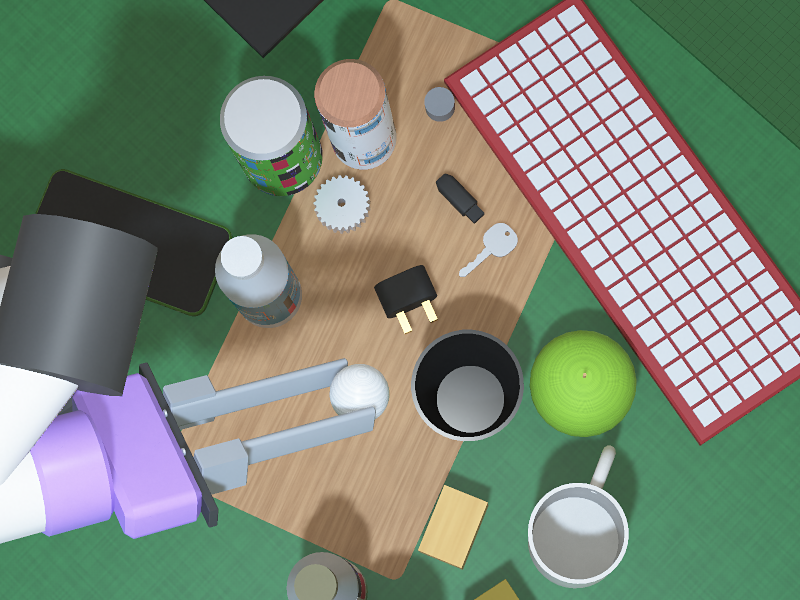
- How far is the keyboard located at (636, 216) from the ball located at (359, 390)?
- Estimated: 0.36 m.
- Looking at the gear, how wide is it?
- About 0.04 m, judging by the image.
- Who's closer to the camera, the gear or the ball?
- The ball, by the look of it.
